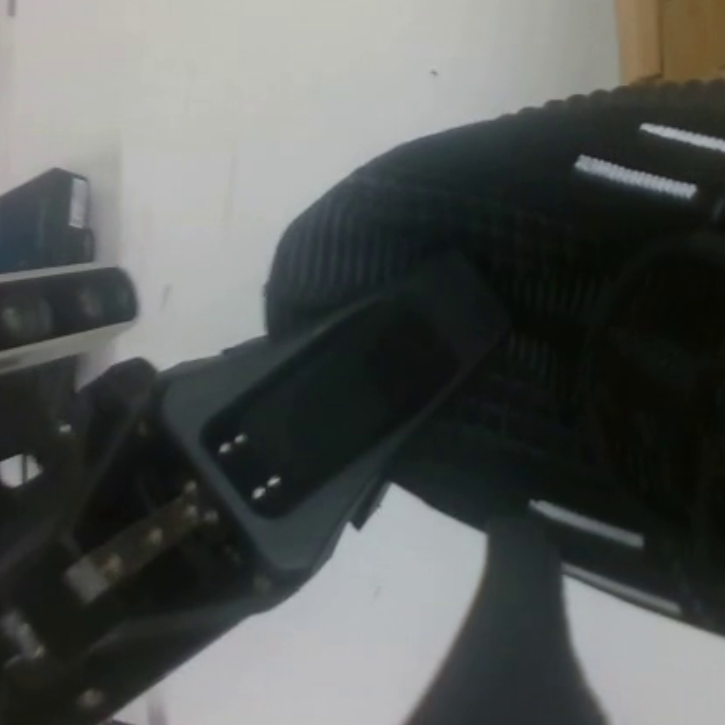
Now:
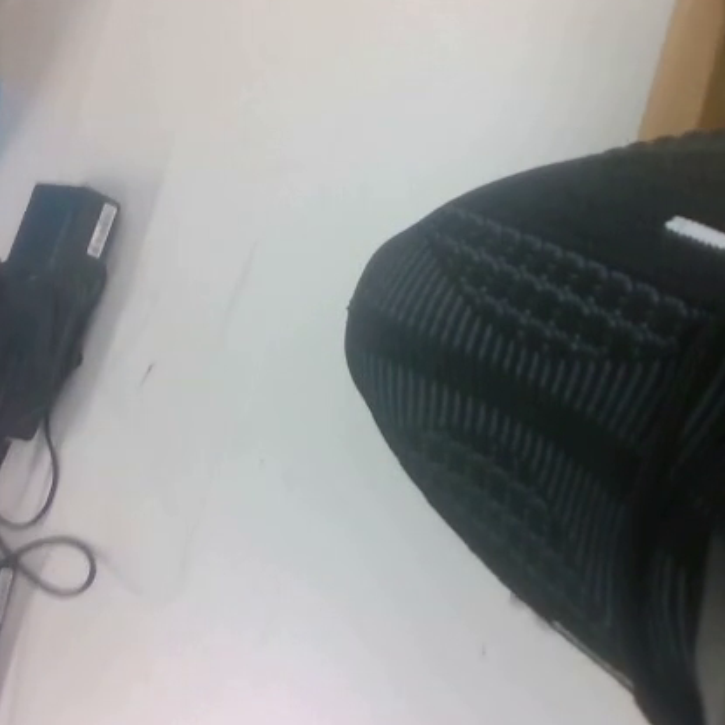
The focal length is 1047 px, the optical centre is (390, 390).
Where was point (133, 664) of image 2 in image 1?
hidden
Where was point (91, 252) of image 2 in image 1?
[73, 224]
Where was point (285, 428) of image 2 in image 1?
hidden
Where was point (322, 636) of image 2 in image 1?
hidden
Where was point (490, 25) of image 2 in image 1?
out of view
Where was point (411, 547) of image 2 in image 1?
hidden
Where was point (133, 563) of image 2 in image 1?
hidden
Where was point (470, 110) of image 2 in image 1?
out of view
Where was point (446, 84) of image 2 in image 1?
out of view
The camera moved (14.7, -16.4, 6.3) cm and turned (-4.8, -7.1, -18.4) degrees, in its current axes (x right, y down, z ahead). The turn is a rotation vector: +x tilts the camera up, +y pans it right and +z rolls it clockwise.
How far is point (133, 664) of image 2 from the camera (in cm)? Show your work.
Same point in image 1: hidden, so can't triangulate
Estimated depth: about 66.9 cm
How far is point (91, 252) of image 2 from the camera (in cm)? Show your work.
Same point in image 1: (73, 224)
Lens distortion: small
Corrected for the turn = (73, 224) rotated by (4.8, 7.1, 18.4) degrees = (284, 68)
Disparity in x = 284 - 91 = 193 px
Pixels from centre = 284 - 390 = -106 px
Depth = (focal length * move right - pixels from centre * move ahead) / disparity = (1047 * 14.7 - (-106) * 6.3) / 193 = (15390.9 - (-667.8)) / 193 = 16058.7 / 193 = 83.2 cm
